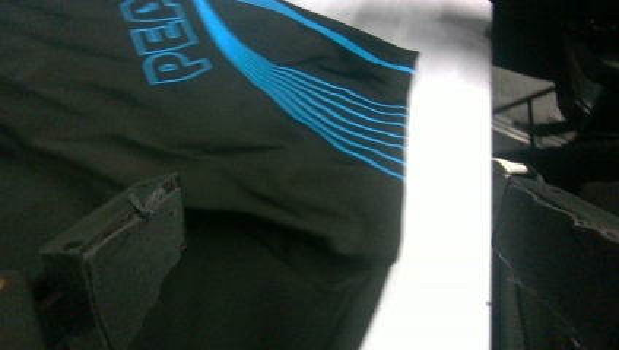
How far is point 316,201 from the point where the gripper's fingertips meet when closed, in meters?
0.062

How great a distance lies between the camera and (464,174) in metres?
0.212

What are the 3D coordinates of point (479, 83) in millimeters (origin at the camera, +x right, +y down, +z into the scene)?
(147, -79, 273)

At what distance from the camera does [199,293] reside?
141 mm

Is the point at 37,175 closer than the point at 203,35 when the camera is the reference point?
Yes

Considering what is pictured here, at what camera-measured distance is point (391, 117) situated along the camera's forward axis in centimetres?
22.9

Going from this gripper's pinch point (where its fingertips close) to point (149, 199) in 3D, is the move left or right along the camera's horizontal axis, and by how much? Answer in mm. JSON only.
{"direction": "left", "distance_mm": 47}

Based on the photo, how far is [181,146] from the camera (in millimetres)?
181

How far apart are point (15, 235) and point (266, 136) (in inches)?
5.09

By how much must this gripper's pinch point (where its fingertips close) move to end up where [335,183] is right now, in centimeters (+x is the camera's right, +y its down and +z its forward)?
(0.5, -0.3, 7.1)

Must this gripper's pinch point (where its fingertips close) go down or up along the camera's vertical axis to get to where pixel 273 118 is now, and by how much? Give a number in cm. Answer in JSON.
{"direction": "up", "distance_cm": 4.4}

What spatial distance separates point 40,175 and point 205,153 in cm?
8.0

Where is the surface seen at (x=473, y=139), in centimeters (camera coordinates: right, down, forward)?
(12.1, -2.7, 23.3)

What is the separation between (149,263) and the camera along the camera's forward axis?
7.2 centimetres

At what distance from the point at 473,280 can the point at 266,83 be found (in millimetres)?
178

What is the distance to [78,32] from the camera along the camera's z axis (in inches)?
8.65

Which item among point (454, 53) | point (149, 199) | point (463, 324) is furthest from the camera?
point (454, 53)

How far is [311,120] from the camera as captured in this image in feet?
0.693

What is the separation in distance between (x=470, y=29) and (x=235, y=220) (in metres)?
0.312

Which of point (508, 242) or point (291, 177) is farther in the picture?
point (291, 177)

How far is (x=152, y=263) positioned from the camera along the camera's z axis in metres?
0.073

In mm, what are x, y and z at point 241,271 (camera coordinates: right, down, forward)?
(-32, 46, 150)

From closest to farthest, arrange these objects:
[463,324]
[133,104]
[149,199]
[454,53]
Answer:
[149,199] → [463,324] → [133,104] → [454,53]

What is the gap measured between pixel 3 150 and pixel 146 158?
6.8 cm

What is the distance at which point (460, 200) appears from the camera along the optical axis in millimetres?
199

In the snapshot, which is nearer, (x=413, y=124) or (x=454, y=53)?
(x=413, y=124)

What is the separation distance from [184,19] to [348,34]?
0.437 ft
